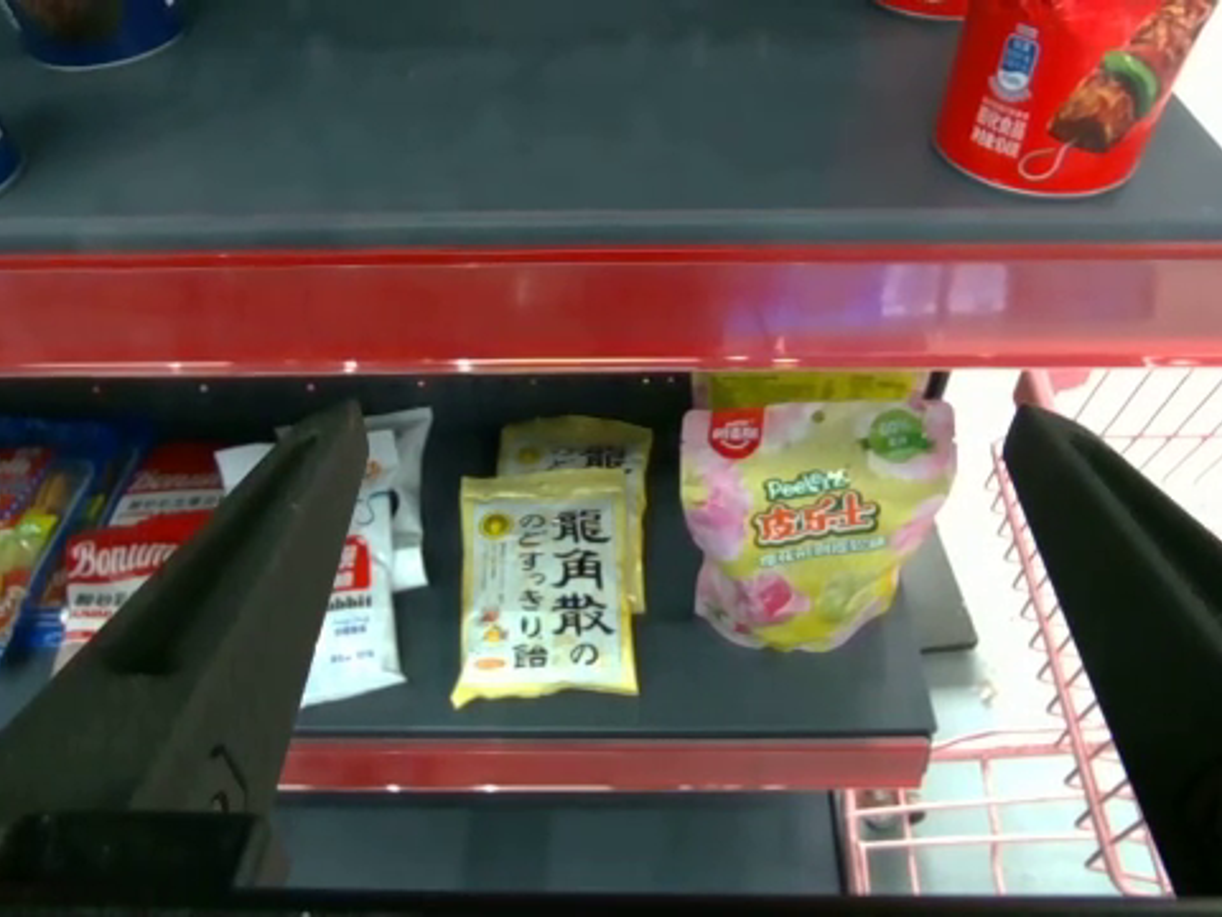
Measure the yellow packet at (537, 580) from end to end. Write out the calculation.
Physical size ≈ 17.7 cm
Opposite edges: (532, 475), (544, 694)
Size in pixels = √((544 − 532)² + (694 − 475)²) = 219 px
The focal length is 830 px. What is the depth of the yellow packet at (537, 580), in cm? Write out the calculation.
Distance from the camera = focal length × physical size / size in pixels = 830 × 17.7 / 219 = 67.1 cm
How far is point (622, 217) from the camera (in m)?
0.266
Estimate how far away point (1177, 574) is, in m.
0.093
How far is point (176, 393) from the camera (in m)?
0.738
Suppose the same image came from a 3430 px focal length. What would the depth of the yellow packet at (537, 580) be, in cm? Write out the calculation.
Distance from the camera = focal length × physical size / size in pixels = 3430 × 17.7 / 219 = 277.2 cm
